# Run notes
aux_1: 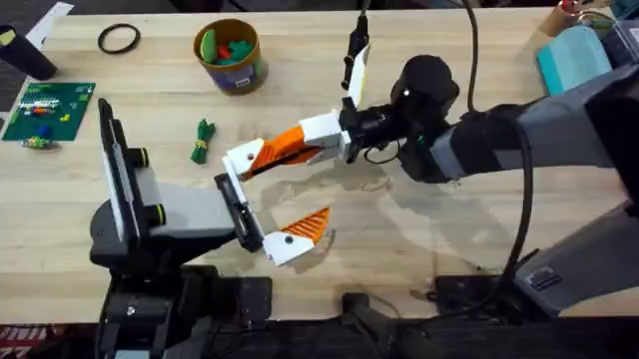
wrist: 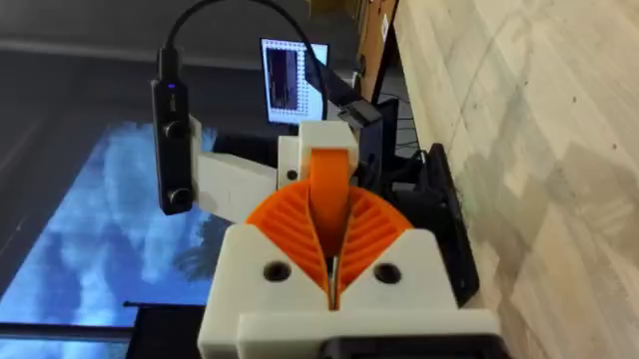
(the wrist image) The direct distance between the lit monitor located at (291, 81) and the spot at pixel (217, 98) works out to 0.74 m.
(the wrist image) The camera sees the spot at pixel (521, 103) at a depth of 0.30 m.
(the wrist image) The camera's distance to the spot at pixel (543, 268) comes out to 0.26 m.
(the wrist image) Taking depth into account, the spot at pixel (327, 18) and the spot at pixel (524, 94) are 2.16 m apart.
